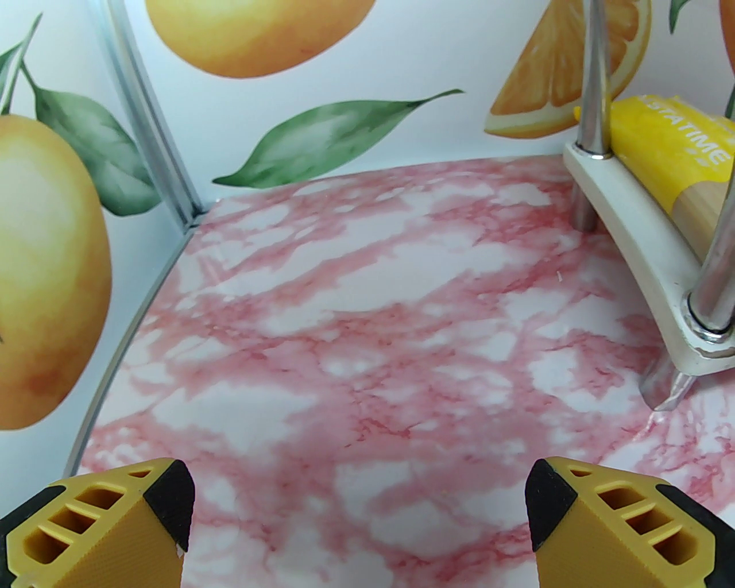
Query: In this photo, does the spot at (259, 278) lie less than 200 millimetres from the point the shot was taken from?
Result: no
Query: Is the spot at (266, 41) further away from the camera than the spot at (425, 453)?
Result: yes
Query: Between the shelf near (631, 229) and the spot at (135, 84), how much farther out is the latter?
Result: 188 millimetres
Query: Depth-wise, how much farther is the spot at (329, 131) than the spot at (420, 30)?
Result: 90 millimetres
